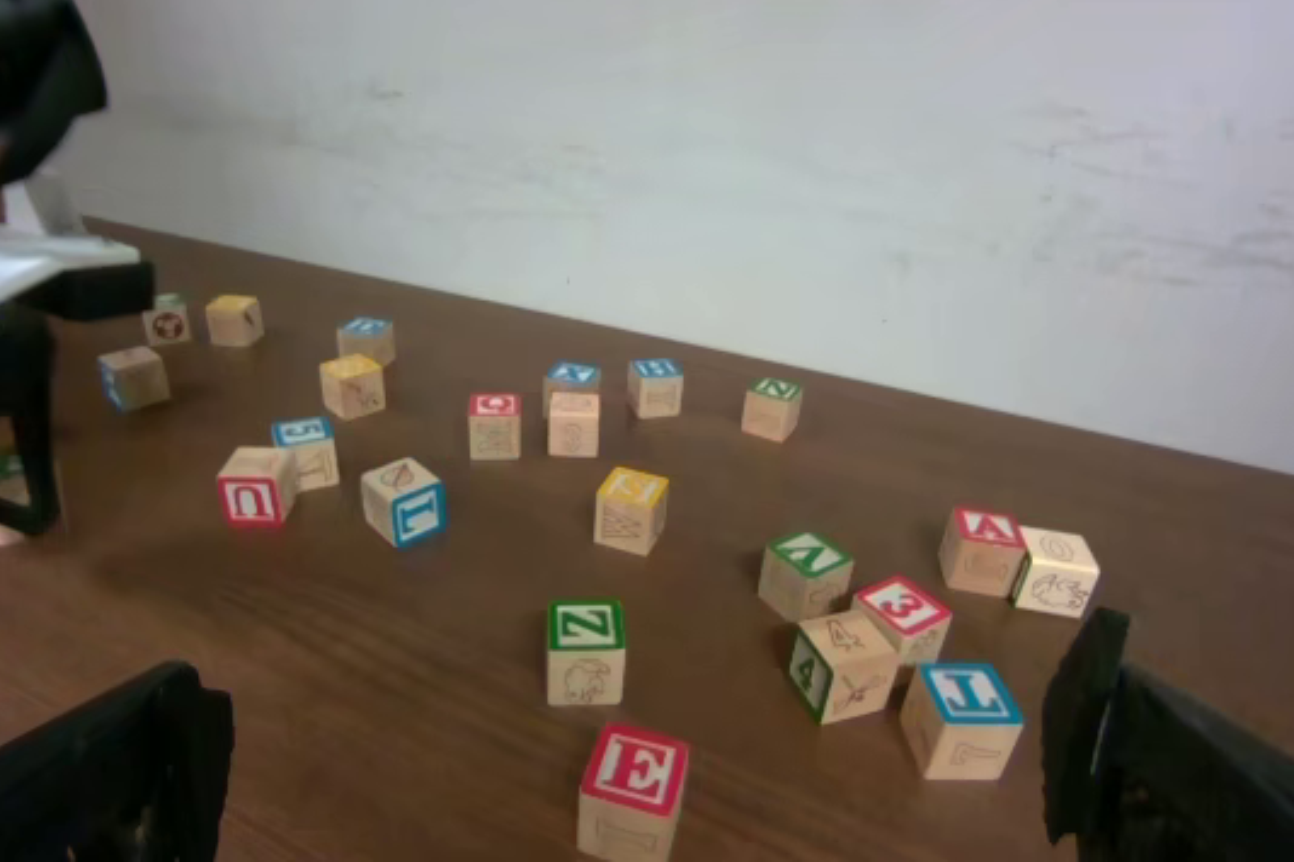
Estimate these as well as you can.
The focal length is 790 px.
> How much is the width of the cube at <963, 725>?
roughly 4 cm
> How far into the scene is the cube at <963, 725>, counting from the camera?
roughly 28 cm
